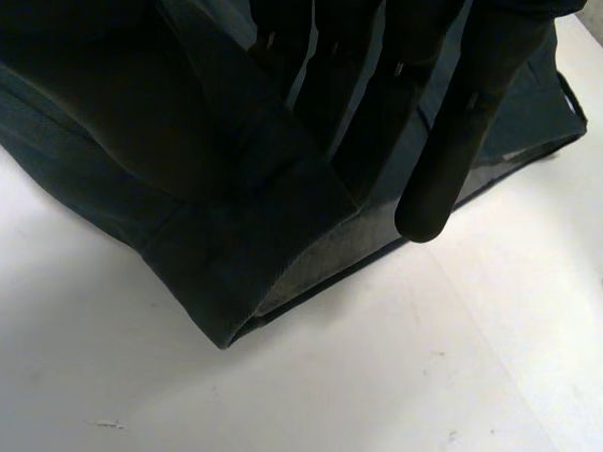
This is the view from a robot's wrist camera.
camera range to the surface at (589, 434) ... 8.6 inches
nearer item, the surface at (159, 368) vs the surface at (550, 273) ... the surface at (159, 368)
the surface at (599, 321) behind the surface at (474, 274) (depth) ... 1.4 inches
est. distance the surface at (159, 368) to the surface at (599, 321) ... 10.4 inches
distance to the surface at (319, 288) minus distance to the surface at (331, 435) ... 1.0 inches
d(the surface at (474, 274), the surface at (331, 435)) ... 4.8 inches
